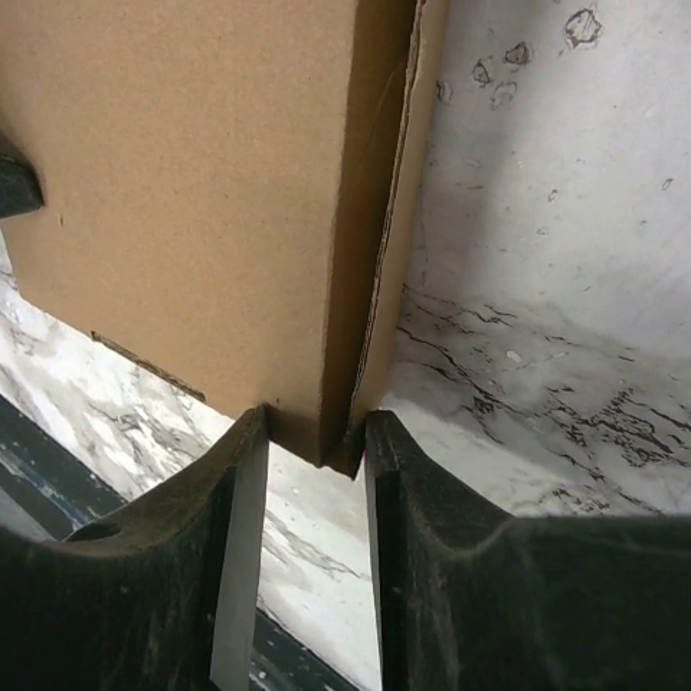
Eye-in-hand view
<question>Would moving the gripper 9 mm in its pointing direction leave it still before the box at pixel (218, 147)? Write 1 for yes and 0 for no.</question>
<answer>1</answer>
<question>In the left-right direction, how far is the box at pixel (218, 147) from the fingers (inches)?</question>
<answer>Roughly 0.7 in left.</answer>
